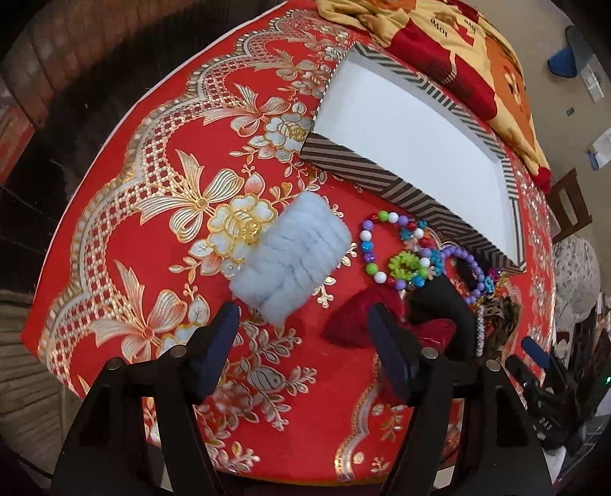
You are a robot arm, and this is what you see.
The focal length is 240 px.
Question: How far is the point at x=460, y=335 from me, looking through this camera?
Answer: 16.9 cm

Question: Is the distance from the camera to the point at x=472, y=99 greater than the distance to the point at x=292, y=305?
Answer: yes

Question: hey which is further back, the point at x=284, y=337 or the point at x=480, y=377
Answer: the point at x=284, y=337

